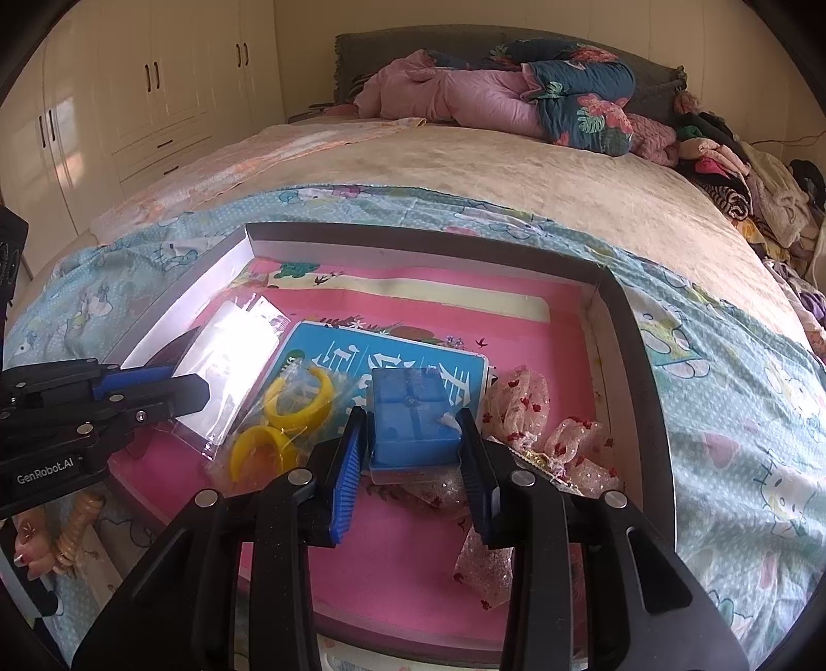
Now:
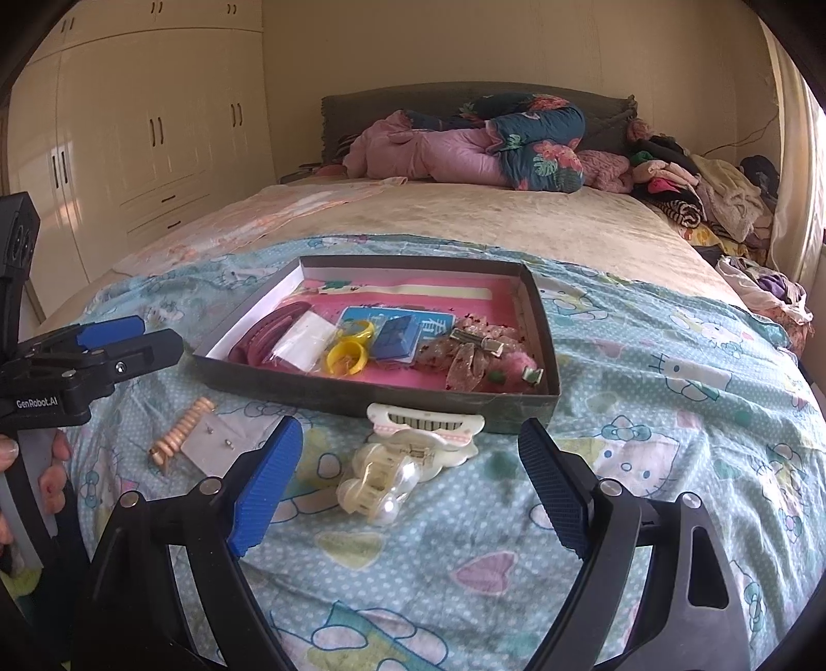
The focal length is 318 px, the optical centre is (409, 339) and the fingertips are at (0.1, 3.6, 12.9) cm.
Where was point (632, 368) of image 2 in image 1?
[739, 494]
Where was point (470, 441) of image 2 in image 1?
out of view
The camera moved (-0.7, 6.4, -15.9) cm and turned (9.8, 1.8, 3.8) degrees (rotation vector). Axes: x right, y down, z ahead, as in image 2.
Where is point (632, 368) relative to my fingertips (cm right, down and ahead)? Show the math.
Match in image 1: (739, 494)
Lens distortion: too large to triangulate
Estimated depth ≈ 22.0 cm
Right of the camera ≈ 18.8 cm
Down from the camera ≈ 2.5 cm
Offset = (right, down, depth) − fingertips = (18.8, 2.5, 22.0) − (0.1, 3.6, 12.9) = (18.7, -1.1, 9.1) cm
Between the fingers? no
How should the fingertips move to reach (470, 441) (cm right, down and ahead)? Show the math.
Match in image 1: out of view, so can't triangulate
Estimated depth ≈ 19.9 cm
Right of the camera ≈ 4.0 cm
Down from the camera ≈ 6.7 cm
Offset = (right, down, depth) − fingertips = (4.0, 6.7, 19.9) − (0.1, 3.6, 12.9) = (3.9, 3.1, 7.0) cm
Between the fingers? no
